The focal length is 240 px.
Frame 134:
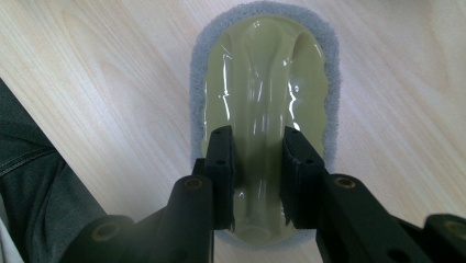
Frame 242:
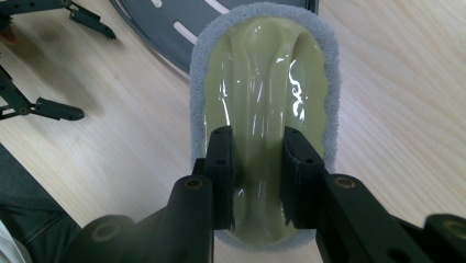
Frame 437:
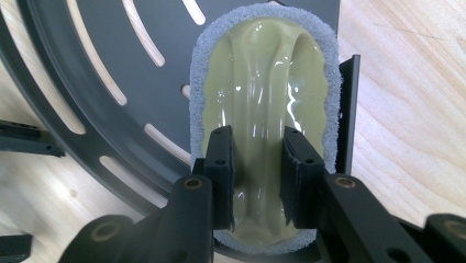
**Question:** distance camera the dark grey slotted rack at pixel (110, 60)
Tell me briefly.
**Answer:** Somewhere near 17.3 cm.

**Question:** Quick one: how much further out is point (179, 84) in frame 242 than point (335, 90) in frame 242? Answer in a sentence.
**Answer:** Point (179, 84) in frame 242 is farther by 12.5 cm.

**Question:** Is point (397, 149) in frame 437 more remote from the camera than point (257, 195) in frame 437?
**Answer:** yes

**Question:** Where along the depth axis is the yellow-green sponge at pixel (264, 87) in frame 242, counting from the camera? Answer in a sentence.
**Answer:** Its depth is about 9.6 cm.

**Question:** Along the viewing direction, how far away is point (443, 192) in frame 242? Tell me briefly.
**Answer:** Approximately 24.4 cm.

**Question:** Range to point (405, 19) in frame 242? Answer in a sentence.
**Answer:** I'd estimate 22.9 cm.

